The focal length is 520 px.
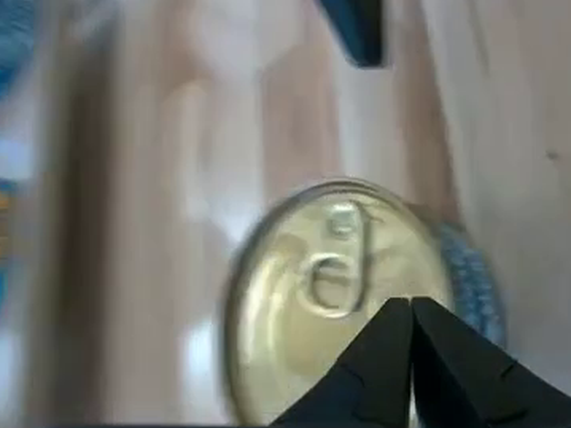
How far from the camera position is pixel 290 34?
23.3 cm

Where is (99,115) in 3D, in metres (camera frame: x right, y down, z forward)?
(-0.117, -0.063, 0.357)

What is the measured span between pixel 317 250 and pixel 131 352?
160mm

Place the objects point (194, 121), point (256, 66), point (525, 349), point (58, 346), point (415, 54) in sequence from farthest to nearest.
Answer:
1. point (58, 346)
2. point (194, 121)
3. point (256, 66)
4. point (415, 54)
5. point (525, 349)

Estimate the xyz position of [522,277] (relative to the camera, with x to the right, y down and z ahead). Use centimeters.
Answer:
(6.6, 1.8, 13.5)

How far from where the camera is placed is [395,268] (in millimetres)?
132

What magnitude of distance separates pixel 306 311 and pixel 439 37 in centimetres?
10.3

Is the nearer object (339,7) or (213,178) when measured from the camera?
(339,7)

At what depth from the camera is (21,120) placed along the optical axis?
12.59 inches

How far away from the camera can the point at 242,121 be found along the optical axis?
24.4cm

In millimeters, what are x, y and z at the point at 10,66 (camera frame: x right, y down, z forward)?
(-154, -84, 325)

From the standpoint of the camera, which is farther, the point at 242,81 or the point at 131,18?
the point at 131,18

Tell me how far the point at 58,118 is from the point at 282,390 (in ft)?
0.730

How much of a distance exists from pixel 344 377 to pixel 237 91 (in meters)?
0.203

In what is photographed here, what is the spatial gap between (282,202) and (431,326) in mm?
81

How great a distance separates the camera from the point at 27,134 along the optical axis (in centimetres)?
30.9

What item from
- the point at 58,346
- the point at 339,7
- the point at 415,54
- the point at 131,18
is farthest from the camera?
the point at 131,18

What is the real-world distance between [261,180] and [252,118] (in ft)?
0.106

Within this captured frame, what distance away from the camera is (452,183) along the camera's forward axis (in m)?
0.158

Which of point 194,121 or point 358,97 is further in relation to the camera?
point 194,121

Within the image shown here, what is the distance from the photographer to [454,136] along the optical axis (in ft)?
0.528

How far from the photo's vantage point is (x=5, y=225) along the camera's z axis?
27.7cm

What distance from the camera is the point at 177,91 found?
29.3 cm
